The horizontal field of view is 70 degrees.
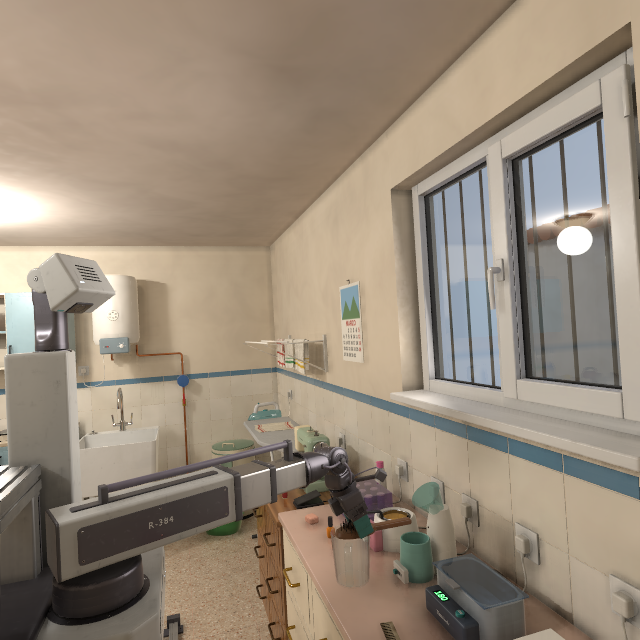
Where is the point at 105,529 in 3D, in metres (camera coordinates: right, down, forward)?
(-0.356, 0.348, 0.762)

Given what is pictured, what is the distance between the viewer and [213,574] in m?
3.063

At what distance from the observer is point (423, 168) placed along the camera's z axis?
68.38 inches

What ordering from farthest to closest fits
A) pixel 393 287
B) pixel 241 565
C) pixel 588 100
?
pixel 241 565
pixel 393 287
pixel 588 100

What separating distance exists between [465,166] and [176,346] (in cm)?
328.7

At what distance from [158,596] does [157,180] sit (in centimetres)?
215.9

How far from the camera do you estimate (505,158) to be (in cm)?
139.2

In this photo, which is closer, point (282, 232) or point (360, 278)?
point (360, 278)

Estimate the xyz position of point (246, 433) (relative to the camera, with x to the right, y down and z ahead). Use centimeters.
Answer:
(-70.2, 108.4, 437.9)

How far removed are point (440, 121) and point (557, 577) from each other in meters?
1.425

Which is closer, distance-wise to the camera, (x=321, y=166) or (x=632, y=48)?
(x=632, y=48)

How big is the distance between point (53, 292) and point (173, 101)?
42.06 inches

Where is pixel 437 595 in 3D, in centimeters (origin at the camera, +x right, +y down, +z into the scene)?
(30.3, 71.1, 118.4)

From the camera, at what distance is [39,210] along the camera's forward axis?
288.8 cm

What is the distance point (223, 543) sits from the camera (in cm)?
351.0

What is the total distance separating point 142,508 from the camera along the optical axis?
0.803m

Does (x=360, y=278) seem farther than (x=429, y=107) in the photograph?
Yes

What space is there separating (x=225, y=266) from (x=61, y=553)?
379.4cm

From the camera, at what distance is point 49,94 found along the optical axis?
155.6 cm

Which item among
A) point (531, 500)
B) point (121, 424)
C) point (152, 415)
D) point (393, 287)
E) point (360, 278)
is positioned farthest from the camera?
point (152, 415)

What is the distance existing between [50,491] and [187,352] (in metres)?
3.429

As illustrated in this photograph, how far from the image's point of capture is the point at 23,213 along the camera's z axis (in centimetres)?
293.4

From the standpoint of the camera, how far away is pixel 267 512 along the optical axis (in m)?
2.262
